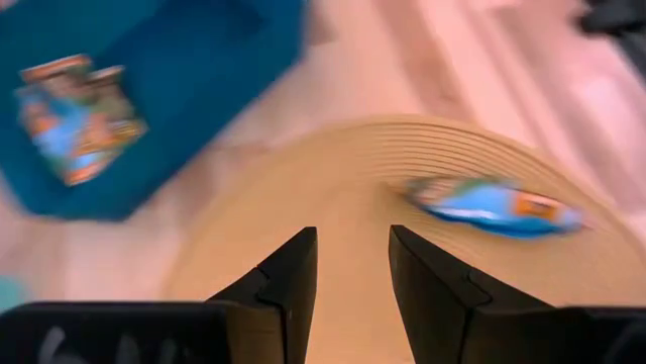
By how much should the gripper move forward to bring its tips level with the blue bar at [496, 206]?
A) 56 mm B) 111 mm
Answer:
B
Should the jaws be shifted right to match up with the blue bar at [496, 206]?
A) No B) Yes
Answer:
B
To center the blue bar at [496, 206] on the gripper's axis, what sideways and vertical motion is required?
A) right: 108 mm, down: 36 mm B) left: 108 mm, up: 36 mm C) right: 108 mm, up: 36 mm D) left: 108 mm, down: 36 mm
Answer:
A
